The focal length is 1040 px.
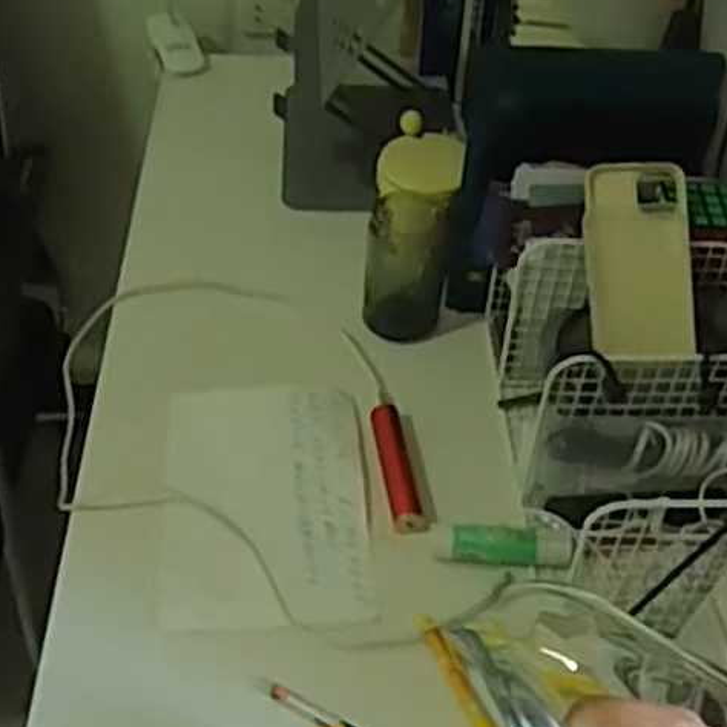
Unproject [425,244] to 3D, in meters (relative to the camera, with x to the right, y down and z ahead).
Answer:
(0.055, -0.105, 0.911)

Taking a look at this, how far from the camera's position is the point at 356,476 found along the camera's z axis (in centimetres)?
80.1

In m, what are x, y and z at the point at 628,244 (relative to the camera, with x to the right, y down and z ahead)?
(0.195, -0.087, 0.756)

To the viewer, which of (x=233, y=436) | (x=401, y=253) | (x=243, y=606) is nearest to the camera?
(x=243, y=606)

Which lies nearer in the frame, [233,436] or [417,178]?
[233,436]

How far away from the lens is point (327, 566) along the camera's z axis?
0.74m

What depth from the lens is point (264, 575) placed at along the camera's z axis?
0.74 meters

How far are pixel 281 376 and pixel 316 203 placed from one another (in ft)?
0.86

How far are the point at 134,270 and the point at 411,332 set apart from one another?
0.27m

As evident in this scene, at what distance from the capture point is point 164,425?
0.82 metres

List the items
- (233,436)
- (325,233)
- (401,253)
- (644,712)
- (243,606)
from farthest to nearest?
(325,233)
(401,253)
(233,436)
(243,606)
(644,712)

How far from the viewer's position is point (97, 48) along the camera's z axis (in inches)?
51.59

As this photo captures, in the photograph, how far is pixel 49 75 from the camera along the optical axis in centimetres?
131.1

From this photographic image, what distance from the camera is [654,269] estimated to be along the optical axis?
2.468 feet

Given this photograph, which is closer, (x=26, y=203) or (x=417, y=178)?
(x=417, y=178)

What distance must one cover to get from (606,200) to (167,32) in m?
0.70

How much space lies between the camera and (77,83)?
4.377ft

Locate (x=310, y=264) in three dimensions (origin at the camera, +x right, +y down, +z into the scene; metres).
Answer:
(-0.050, -0.094, 0.989)

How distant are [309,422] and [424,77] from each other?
552mm

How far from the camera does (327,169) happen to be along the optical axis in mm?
1085

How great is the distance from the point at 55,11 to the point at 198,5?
17.2cm

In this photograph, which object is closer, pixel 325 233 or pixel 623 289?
pixel 623 289

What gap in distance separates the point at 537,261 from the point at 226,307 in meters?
0.29
